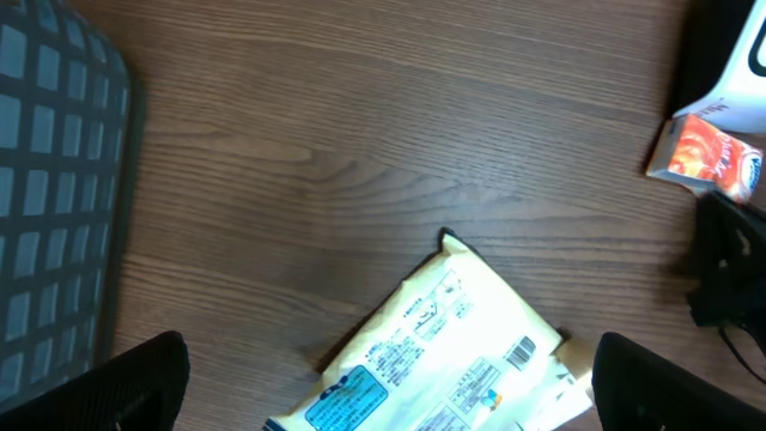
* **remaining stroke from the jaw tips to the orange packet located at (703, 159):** 9.2 in.
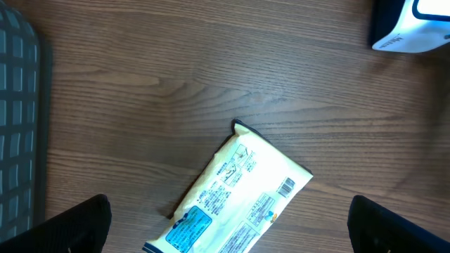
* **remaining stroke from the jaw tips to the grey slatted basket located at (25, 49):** 7.7 in.
